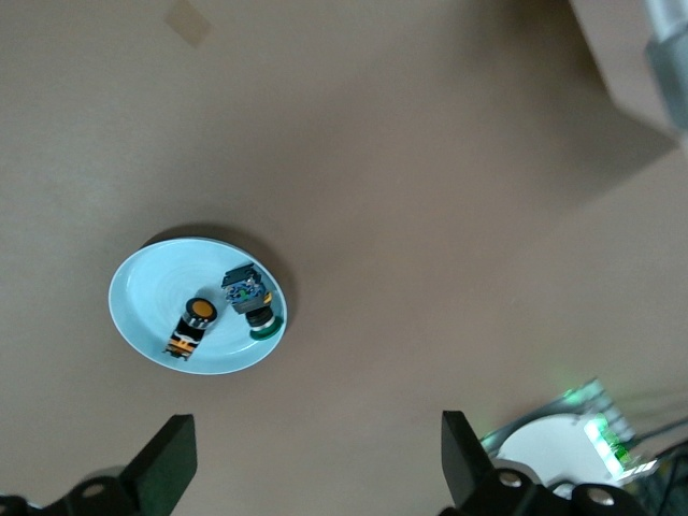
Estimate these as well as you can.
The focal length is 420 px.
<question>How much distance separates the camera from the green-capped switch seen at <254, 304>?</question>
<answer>17.0in</answer>
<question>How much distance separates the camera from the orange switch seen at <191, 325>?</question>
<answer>17.0in</answer>
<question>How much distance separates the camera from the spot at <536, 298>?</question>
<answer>19.5in</answer>
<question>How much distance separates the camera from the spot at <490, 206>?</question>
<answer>16.8in</answer>
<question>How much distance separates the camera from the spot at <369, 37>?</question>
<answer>13.3in</answer>
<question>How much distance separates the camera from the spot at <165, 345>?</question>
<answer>19.1in</answer>
